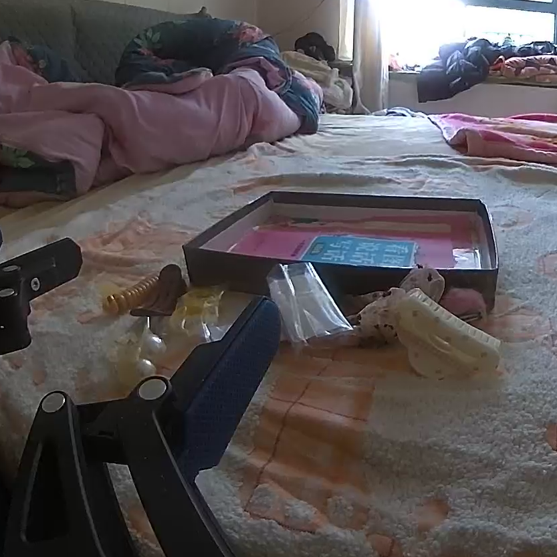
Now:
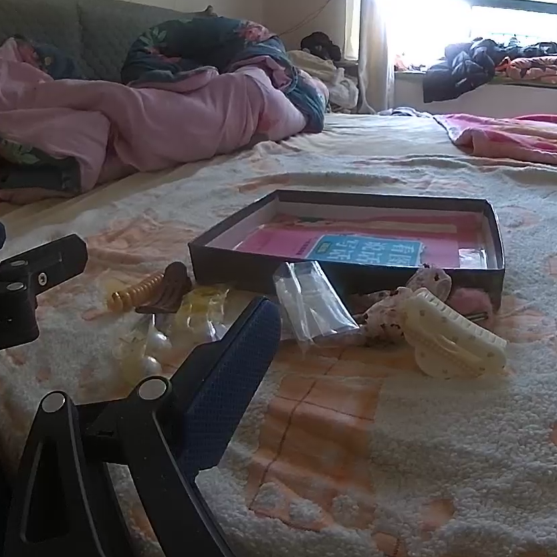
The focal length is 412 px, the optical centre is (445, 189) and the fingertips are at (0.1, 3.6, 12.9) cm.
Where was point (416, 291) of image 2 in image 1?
[409, 291]
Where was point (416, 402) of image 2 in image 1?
[409, 402]
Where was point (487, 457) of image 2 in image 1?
[481, 457]
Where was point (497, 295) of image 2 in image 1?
[490, 295]
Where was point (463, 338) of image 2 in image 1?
[456, 338]
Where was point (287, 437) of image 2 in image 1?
[282, 438]
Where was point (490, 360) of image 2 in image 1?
[484, 360]
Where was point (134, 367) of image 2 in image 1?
[129, 369]
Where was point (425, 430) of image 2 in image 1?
[419, 431]
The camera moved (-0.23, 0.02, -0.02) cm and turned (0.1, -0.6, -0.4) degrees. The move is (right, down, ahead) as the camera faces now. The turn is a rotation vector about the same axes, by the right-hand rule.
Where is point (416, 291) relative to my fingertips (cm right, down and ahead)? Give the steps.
Same point in image 1: (409, 291)
Lens distortion: small
With the camera's turn undone = (409, 291) rotated by (-0.1, 0.6, 0.4) degrees = (413, 291)
Shift in x = 413 - 416 = -3 px, too small to triangulate
Estimated depth ≈ 27.1 cm
Right of the camera = (x - centre x) * depth / focal length = (416 - 445) * 27.1 / 412 = -1.9 cm
Down from the camera = (y - centre y) * depth / focal length = (291 - 189) * 27.1 / 412 = 6.7 cm
From the fingertips = (right, down, depth) - fingertips = (-1.9, 6.7, 27.1) - (0.1, 3.6, 12.9) = (-2.0, 3.1, 14.2) cm
Between the fingers? no
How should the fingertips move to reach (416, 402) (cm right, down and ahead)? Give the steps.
Same point in image 1: (409, 402)
Lens distortion: too large to triangulate
Estimated depth ≈ 21.7 cm
Right of the camera ≈ -1.7 cm
Down from the camera ≈ 12.4 cm
From the fingertips = (right, down, depth) - fingertips = (-1.7, 12.4, 21.7) - (0.1, 3.6, 12.9) = (-1.8, 8.8, 8.8) cm
Between the fingers? no
